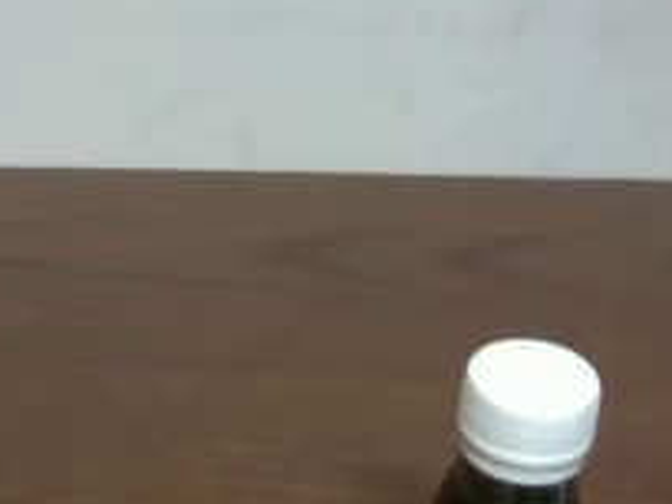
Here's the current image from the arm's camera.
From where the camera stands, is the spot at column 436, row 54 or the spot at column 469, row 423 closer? spot at column 469, row 423
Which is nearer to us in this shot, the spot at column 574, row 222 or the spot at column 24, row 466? spot at column 24, row 466
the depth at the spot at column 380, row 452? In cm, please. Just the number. 39.1
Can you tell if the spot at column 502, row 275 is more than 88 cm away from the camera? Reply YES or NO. NO
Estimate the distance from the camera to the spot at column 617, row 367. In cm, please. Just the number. 45.1
